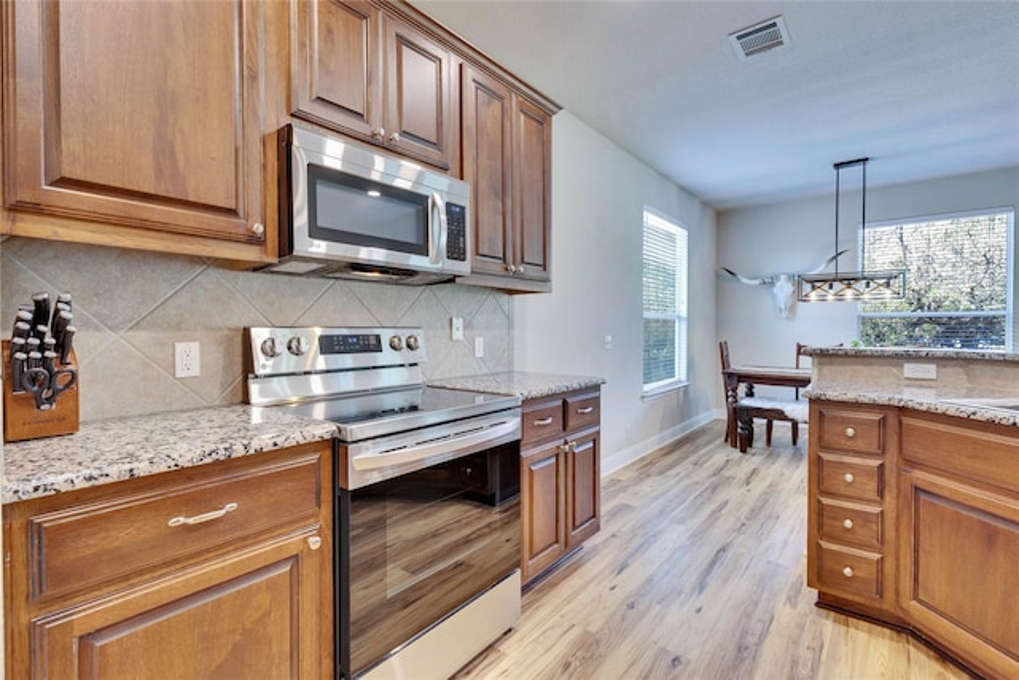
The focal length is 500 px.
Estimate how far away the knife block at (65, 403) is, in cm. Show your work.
Edges: (9, 340), (9, 442)
Real size: about 23.8 cm
Size in pixels = 442 - 340 = 102 px
Distance from the camera = focal length * real size / size in pixels = 500 * 23.8 / 102 = 116.7 cm
